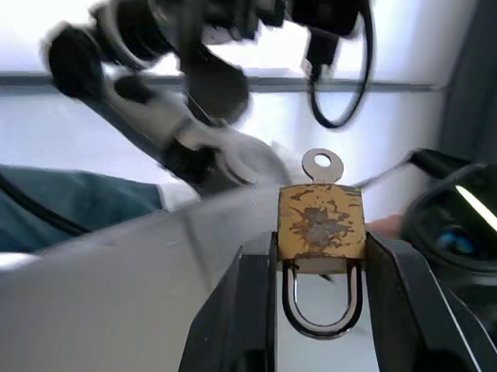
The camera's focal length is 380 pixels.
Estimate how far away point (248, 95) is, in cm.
21.8
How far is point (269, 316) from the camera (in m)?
0.07
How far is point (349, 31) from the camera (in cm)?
21.4
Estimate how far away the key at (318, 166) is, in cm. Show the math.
Actual size ≈ 1.3 cm
Opposite edges: (302, 166), (343, 166)
Size in the image = 343 - 302 = 41 px
Distance from the camera = focal length * actual size / size in the image = 380 * 1.3 / 41 = 12.0 cm
